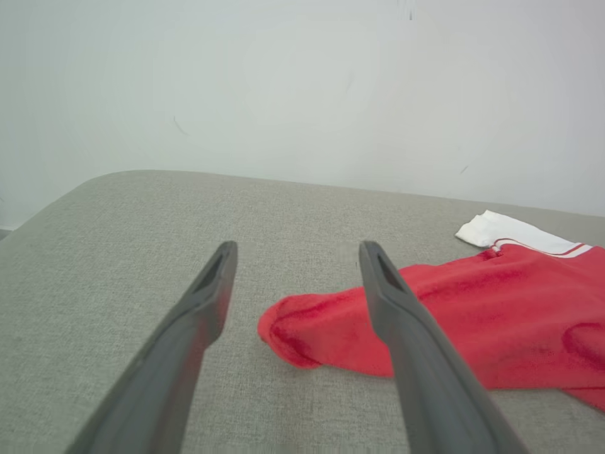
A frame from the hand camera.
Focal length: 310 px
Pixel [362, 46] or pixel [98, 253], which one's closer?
pixel [98, 253]
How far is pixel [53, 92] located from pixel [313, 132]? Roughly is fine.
0.49m
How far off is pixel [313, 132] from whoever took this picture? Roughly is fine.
0.58m
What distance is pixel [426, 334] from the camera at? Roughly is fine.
0.07m
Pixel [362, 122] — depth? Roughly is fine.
0.57m
